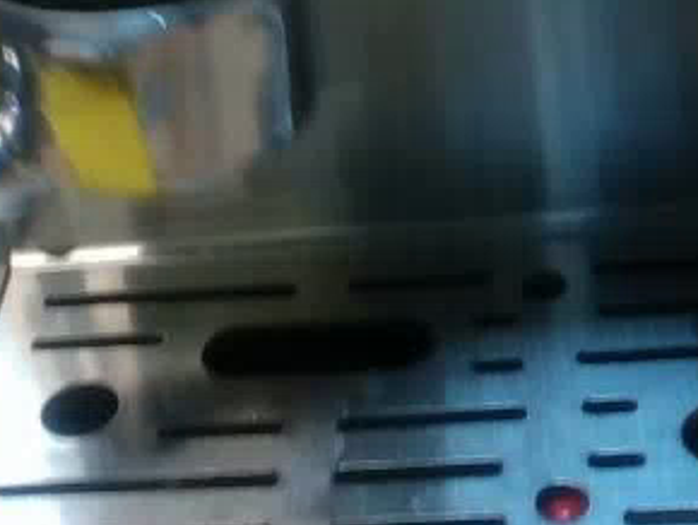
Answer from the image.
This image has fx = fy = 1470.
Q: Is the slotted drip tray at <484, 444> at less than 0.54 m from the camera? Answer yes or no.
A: yes
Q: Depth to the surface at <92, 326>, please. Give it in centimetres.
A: Close to 37.0 cm.
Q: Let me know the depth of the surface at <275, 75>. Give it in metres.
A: Maybe 0.244 m.
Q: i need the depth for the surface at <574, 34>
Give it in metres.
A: Estimated at 0.349 m.
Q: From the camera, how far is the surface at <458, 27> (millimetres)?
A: Its depth is about 349 mm.
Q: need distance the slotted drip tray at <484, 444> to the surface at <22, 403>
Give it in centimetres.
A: ~11.2 cm
